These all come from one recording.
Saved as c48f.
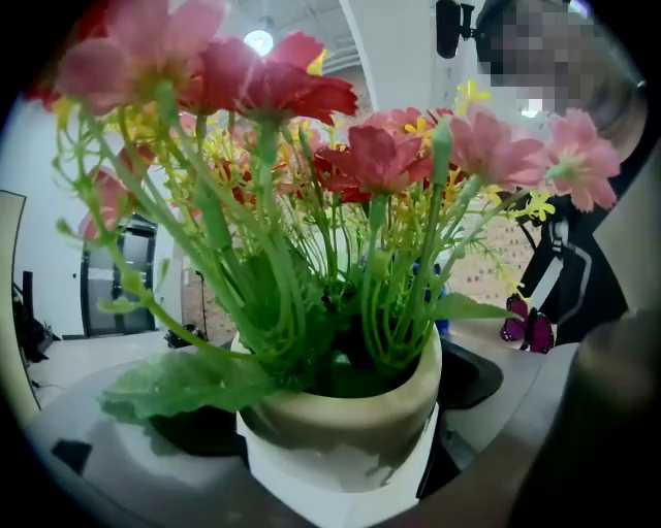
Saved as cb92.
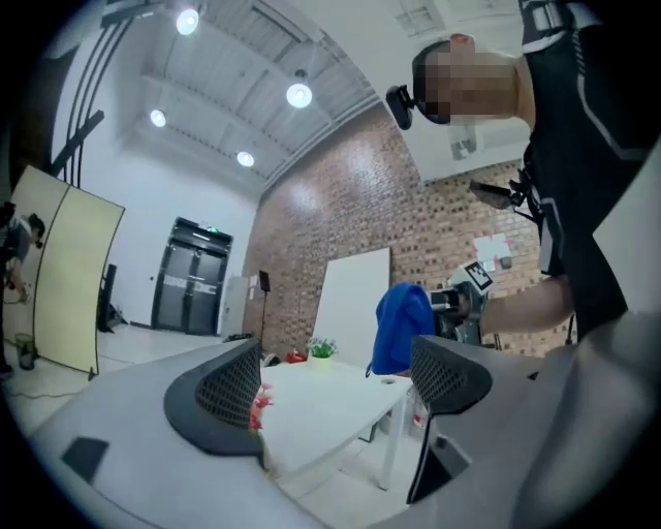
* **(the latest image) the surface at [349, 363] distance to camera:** 1.38 metres
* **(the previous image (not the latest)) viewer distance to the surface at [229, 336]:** 2.06 metres
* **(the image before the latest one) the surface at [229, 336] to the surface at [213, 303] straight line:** 0.65 metres
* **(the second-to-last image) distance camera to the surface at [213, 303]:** 2.24 metres
